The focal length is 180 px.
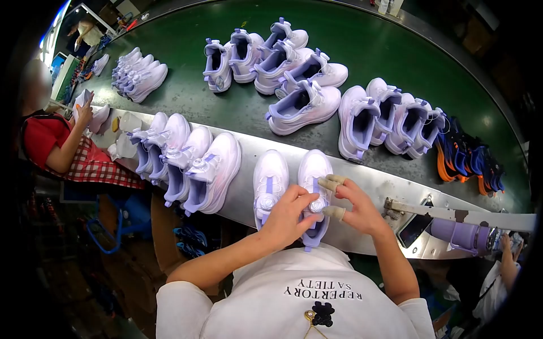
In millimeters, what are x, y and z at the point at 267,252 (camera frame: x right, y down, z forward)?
(-15, 140, 253)

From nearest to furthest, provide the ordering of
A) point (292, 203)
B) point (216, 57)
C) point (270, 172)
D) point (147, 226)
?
point (292, 203) → point (270, 172) → point (216, 57) → point (147, 226)

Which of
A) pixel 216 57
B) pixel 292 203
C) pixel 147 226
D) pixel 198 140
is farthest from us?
pixel 147 226

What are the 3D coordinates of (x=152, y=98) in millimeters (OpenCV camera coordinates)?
(-541, -283, 574)

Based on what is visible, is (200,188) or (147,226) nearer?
(200,188)

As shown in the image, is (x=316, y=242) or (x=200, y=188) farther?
(x=200, y=188)

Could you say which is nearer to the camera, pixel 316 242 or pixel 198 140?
pixel 316 242

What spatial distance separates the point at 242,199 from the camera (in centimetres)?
44.6

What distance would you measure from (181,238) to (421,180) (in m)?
1.118

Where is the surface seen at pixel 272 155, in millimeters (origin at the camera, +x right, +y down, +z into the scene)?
(-10, -21, 408)

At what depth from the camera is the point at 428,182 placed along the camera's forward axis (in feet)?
1.349

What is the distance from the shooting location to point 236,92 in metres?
0.525

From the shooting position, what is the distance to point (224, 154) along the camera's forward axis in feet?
1.376

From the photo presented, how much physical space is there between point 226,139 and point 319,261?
354 millimetres

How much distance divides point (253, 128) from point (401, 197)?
48.2 cm

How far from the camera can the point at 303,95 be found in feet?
1.329

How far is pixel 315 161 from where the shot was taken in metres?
0.394

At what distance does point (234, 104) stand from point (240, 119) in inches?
2.56

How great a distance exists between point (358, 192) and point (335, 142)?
20.4cm

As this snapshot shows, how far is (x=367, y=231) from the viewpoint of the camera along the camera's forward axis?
0.264 metres

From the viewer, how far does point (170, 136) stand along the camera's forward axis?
428 millimetres

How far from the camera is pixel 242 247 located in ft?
0.834

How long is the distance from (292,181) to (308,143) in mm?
116
